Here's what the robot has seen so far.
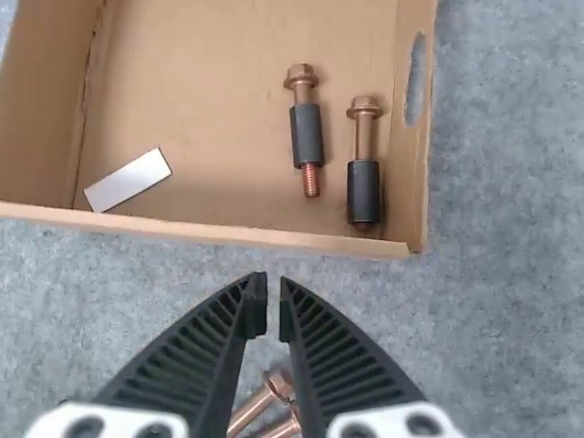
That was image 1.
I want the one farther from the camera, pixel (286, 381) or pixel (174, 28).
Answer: pixel (174, 28)
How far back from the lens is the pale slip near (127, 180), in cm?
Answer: 24.1
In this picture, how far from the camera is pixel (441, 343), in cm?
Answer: 23.0
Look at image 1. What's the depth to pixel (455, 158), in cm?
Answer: 24.3
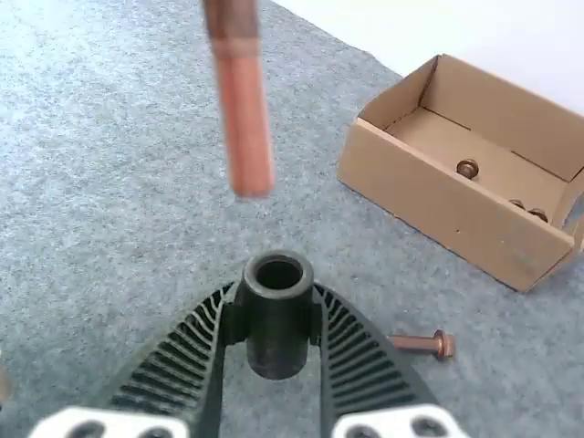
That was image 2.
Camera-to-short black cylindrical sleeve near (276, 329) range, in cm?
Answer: 11.7
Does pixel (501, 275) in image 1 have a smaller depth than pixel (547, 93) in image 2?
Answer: Yep
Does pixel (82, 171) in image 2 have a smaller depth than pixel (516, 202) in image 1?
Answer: Nope
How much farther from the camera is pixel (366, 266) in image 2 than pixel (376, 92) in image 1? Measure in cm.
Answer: 7.9
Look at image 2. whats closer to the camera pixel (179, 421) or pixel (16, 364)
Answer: pixel (179, 421)
